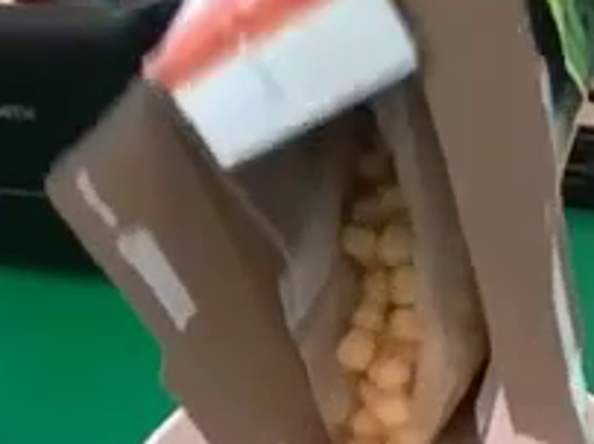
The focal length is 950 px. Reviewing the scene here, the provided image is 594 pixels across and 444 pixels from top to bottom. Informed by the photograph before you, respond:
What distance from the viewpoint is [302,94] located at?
176 mm

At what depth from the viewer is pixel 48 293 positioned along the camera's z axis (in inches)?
22.38

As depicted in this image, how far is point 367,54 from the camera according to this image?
0.555ft

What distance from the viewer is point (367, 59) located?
0.17 metres

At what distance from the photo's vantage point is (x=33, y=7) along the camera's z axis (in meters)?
0.50

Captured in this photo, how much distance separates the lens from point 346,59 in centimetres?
17.0

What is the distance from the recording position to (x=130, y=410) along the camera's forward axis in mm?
481

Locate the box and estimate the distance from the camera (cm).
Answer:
[352,62], 17.1 cm

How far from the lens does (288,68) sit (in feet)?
0.57
